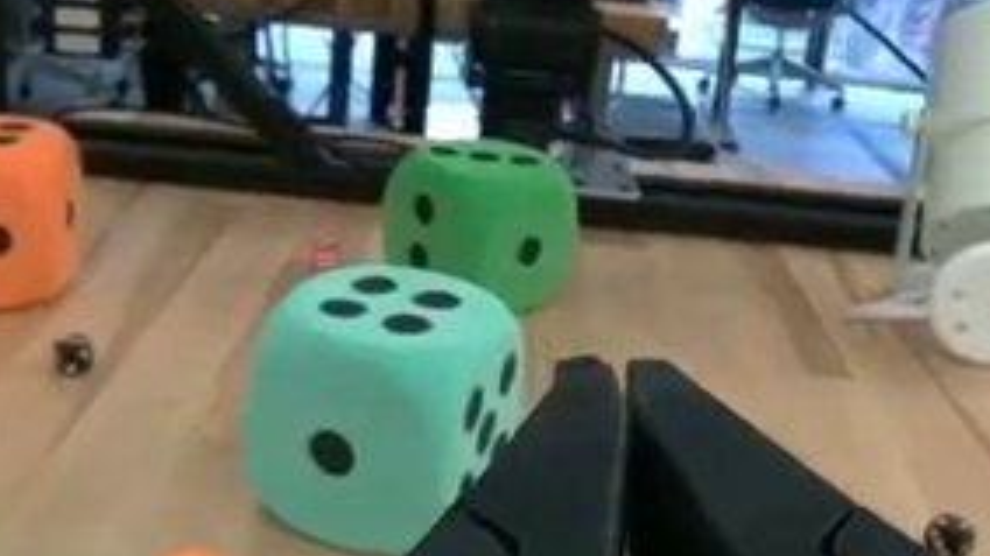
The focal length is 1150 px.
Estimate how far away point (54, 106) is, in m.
0.831
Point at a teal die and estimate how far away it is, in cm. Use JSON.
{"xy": [383, 414], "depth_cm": 37.6}
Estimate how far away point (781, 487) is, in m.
0.078
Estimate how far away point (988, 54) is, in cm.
64.4
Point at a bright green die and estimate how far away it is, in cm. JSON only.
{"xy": [484, 208], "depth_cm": 57.9}
